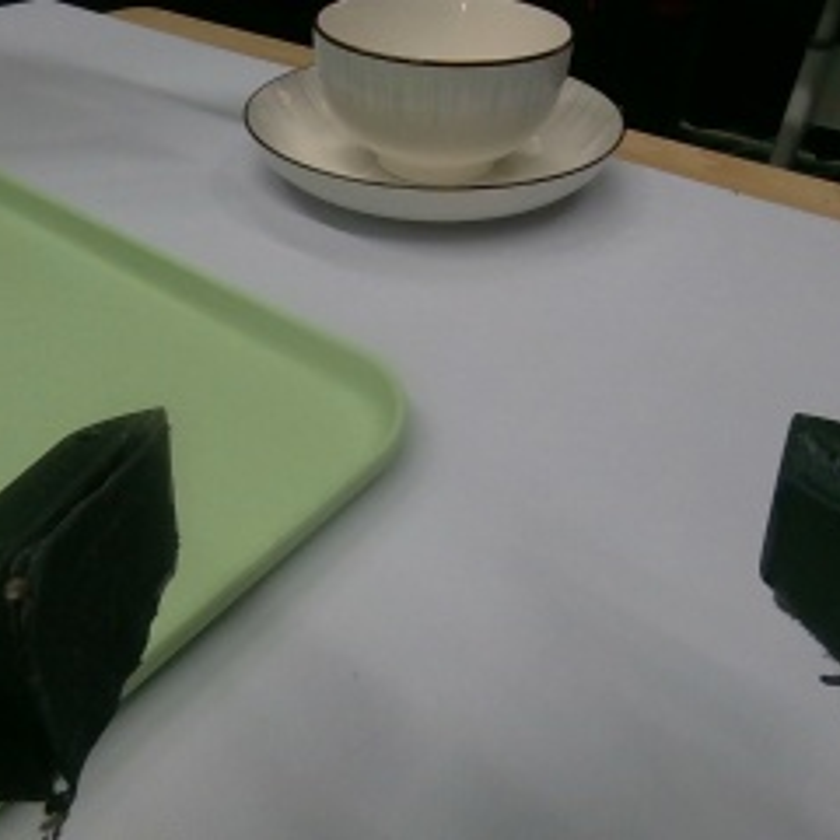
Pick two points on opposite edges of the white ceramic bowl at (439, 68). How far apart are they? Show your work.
Physical span ~ 9.7 cm
Opposite edges: (327, 92), (558, 92)
Span in the image = 558 - 327 = 231 px
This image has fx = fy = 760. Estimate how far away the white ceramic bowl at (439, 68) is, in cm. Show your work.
Depth = focal length * physical span / span in the image = 760 * 9.7 / 231 = 31.9 cm
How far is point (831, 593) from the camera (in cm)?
8.1
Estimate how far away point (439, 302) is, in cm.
29.5
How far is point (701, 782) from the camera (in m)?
0.158
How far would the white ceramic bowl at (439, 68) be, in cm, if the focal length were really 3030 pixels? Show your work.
Depth = focal length * physical span / span in the image = 3030 * 9.7 / 231 = 127.2 cm
